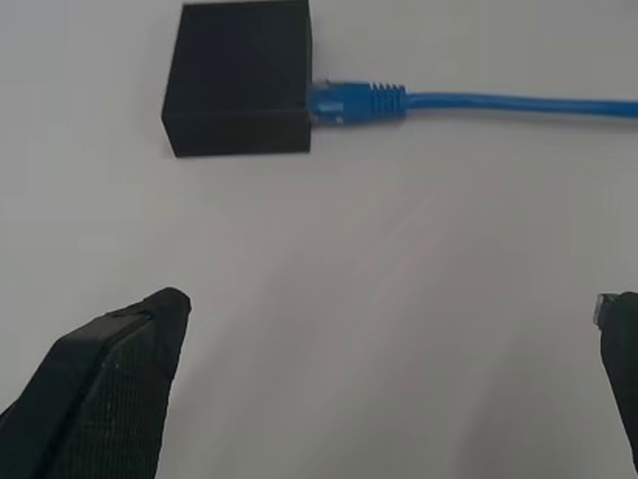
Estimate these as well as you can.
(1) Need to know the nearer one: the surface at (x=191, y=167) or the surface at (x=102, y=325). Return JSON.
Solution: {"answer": "surface at (x=102, y=325)"}
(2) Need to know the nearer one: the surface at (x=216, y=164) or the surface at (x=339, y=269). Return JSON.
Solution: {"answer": "surface at (x=339, y=269)"}
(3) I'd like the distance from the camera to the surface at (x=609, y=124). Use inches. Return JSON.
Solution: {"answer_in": 7.4}
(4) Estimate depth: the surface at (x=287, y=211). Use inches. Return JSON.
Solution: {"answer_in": 7.2}
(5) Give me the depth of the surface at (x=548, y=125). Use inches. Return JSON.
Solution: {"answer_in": 7.5}
